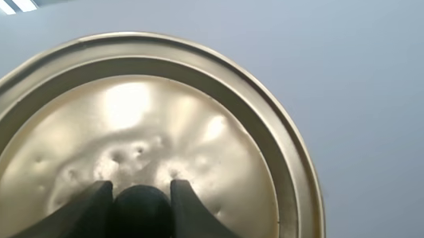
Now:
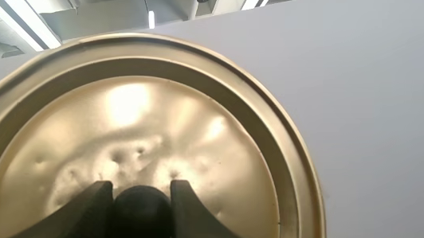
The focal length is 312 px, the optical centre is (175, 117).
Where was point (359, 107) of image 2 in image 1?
[355, 75]
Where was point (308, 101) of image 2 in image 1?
[302, 68]
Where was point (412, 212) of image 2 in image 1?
[405, 182]
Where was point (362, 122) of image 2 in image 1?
[357, 90]
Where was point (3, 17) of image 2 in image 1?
out of view
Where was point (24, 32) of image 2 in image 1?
[7, 6]
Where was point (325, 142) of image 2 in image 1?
[319, 111]
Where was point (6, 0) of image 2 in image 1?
out of view
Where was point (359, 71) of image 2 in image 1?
[355, 37]
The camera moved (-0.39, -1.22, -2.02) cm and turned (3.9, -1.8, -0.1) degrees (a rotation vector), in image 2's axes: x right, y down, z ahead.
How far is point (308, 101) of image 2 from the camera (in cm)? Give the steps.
Match in image 1: (302, 68)
Lens distortion: small
With the camera's turn undone = (302, 68) rotated by (-3.9, 1.8, 0.1) degrees = (313, 89)
Disparity in y = 89 - 101 = -12 px
Pixels from centre = 89 - 117 = -28 px
Depth = (focal length · move down - pixels from centre · move ahead) / disparity = (312 · (-1.22) - (-28) · (-2.02)) / (-12) = (-380.64 - 56.56) / (-12) = -437.2 / (-12) = 36.4 cm
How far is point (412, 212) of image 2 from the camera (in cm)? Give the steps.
Match in image 1: (405, 182)
Lens distortion: small
With the camera's turn undone = (405, 182) rotated by (-3.9, 1.8, 0.1) degrees = (424, 207)
Disparity in x = 424 - 412 = 12 px
Pixels from centre = 424 - 175 = 249 px
Depth = (focal length · move right - pixels from centre · move ahead) / disparity = (312 · (-0.39) - 249 · (-2.02)) / 12 = (-121.68 - (-502.98)) / 12 = 381.3 / 12 = 31.8 cm
